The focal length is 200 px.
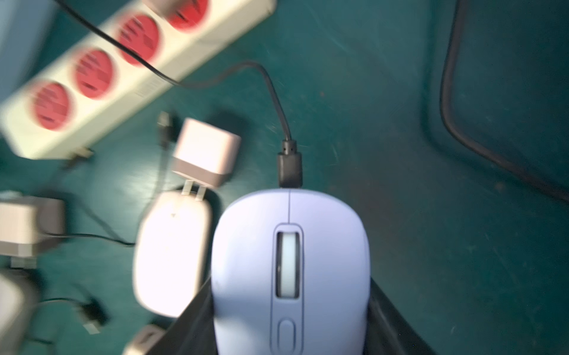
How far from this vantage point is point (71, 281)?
20.6cm

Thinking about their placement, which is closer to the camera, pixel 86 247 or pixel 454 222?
pixel 454 222

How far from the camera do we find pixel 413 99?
0.17 m

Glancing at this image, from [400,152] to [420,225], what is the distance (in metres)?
0.06

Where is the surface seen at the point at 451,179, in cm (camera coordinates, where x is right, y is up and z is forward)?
(14.7, -0.8, 17.5)

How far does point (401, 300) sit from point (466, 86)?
18.6cm

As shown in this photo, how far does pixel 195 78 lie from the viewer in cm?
18.4

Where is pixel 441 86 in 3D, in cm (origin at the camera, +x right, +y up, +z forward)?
(13.5, 6.6, 17.0)

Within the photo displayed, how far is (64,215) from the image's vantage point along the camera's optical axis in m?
0.20

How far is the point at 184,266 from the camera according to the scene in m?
0.17

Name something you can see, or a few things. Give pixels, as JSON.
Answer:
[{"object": "black cable", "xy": [289, 165]}]

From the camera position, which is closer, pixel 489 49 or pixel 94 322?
pixel 489 49

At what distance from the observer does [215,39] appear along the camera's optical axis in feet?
0.54

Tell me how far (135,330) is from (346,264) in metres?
0.25

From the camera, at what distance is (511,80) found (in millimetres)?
166

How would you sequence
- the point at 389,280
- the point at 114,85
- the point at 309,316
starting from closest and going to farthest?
the point at 309,316
the point at 114,85
the point at 389,280

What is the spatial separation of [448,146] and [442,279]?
0.368ft

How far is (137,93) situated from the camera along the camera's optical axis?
0.17 meters
